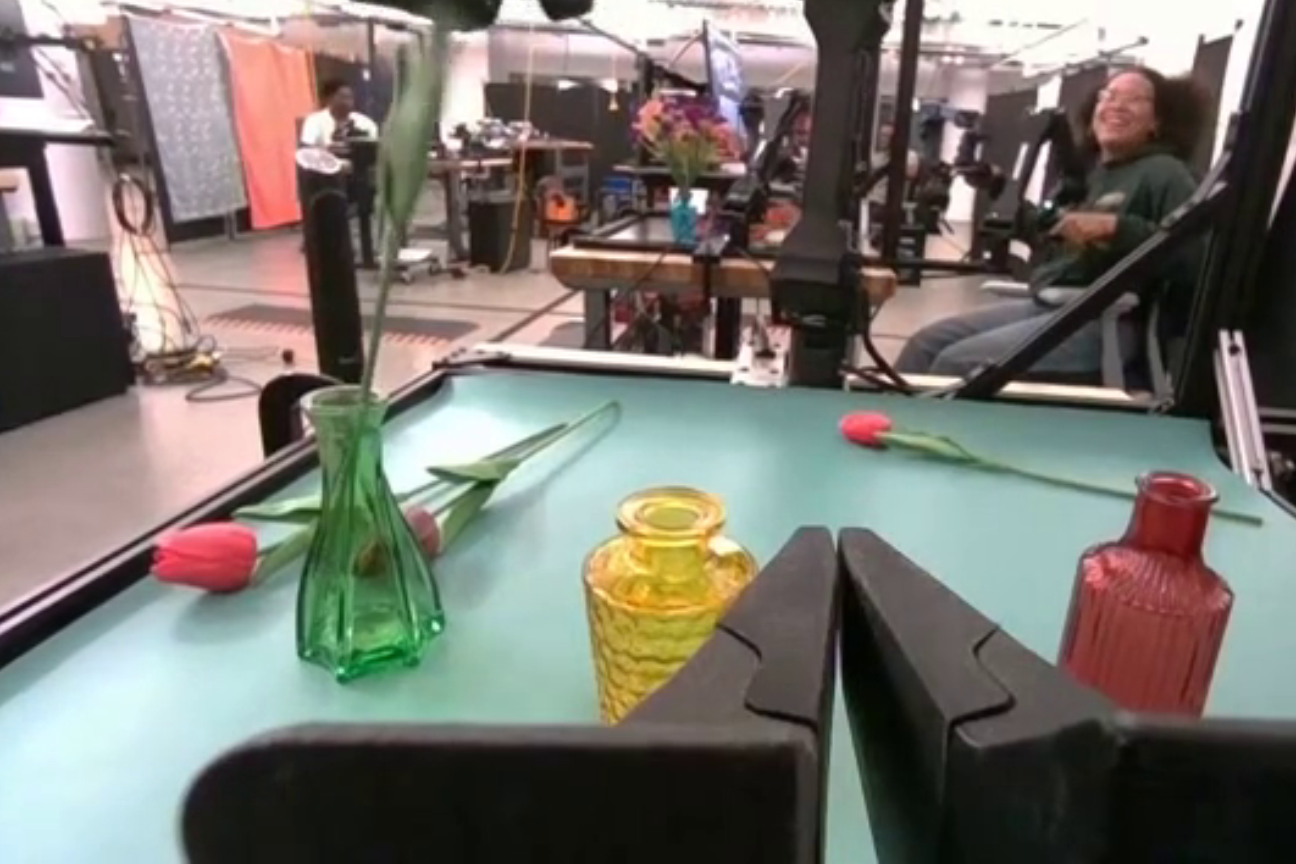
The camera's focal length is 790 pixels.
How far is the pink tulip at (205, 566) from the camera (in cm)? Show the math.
Physical size ≈ 3.3 cm
Opposite edges: (205, 525), (205, 589)
Size in the image = 589 - 525 = 64 px
Distance from the camera = focal length · physical size / size in the image = 790 · 3.3 / 64 = 40.7 cm
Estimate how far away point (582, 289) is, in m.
1.804
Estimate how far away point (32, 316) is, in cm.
277.4
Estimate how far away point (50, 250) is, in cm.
287.4
